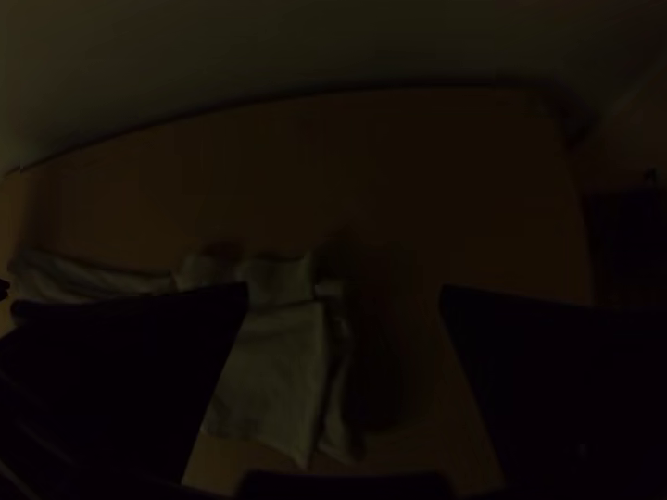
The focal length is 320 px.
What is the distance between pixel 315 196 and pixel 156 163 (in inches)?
8.85

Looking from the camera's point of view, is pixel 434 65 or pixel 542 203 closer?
pixel 542 203

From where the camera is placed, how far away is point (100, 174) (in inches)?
14.79

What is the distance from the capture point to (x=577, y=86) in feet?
1.172

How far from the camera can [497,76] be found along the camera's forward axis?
1.173 ft

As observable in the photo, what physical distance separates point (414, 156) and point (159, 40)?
0.316m

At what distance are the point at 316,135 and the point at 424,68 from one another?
0.576ft

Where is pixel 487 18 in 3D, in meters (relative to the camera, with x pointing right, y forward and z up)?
(0.175, 0.256, 0.257)

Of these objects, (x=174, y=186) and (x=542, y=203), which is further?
(x=174, y=186)

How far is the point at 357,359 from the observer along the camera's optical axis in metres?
0.297

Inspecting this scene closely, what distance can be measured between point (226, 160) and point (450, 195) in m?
0.252

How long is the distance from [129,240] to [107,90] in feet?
0.697

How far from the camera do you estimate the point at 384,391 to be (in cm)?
28.9

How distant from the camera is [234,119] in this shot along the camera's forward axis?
0.353 metres

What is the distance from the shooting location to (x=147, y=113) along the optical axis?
0.388 metres

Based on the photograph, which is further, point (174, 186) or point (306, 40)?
point (174, 186)

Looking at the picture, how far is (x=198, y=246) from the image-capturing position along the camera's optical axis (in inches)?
13.11

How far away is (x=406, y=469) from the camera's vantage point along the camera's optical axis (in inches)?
10.78

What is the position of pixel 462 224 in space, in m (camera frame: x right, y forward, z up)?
(0.129, 0.300, 0.023)

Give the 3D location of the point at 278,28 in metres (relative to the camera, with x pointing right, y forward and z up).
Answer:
(-0.061, 0.274, 0.232)

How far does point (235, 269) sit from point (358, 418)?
19.8 cm
